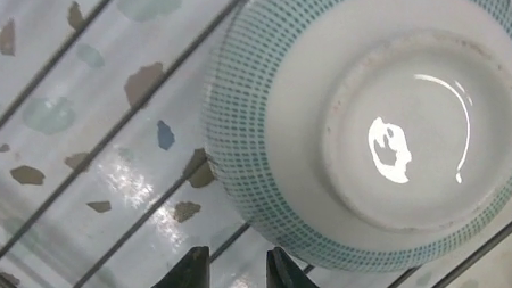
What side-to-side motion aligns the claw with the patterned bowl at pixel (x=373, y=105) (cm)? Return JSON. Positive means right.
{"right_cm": 3.4}

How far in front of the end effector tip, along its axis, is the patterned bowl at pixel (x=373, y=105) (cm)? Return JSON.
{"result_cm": 0.7}

